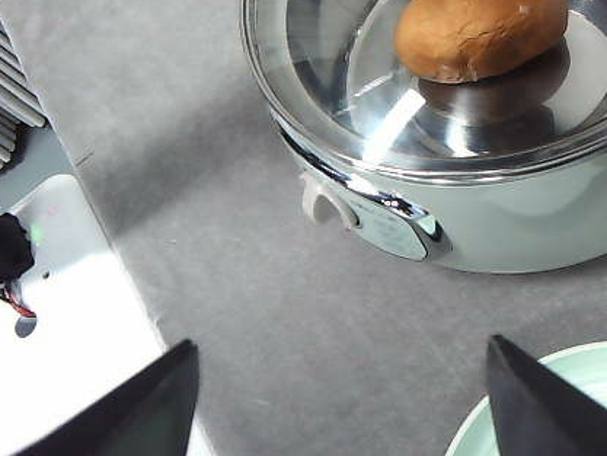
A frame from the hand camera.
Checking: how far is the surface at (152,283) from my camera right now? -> About 47.2 centimeters
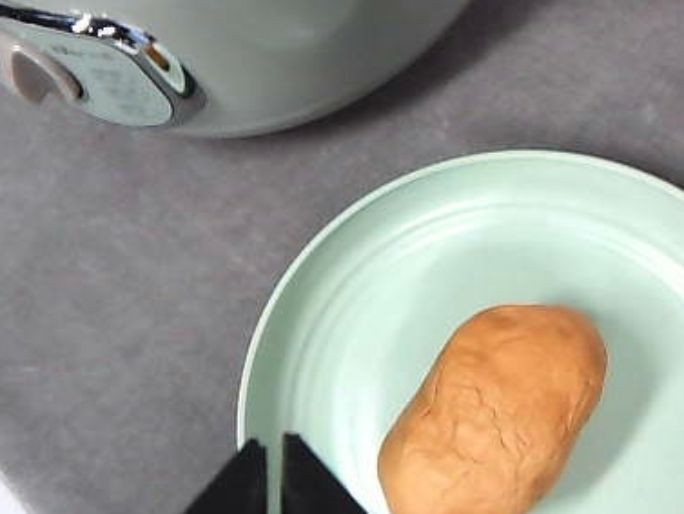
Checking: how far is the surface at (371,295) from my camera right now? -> About 33.6 centimeters
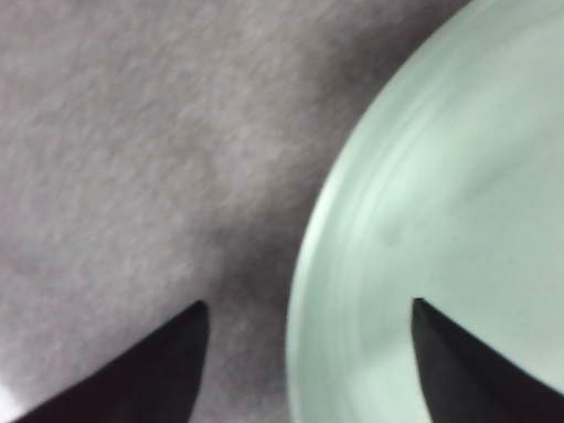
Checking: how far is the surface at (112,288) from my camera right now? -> About 14.0 centimeters
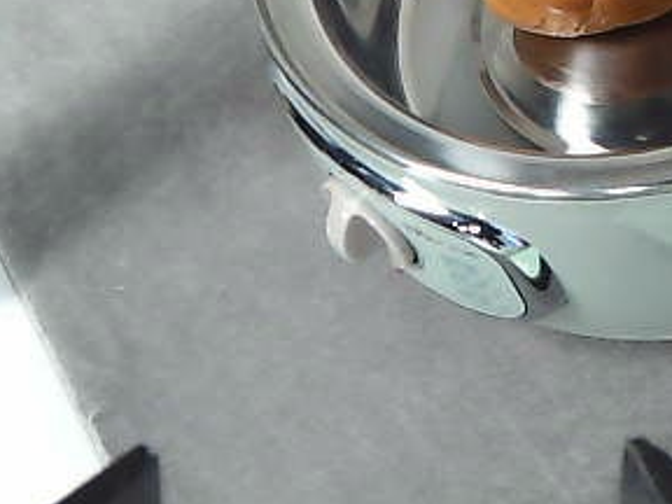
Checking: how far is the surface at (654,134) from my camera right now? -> About 37.2 centimeters
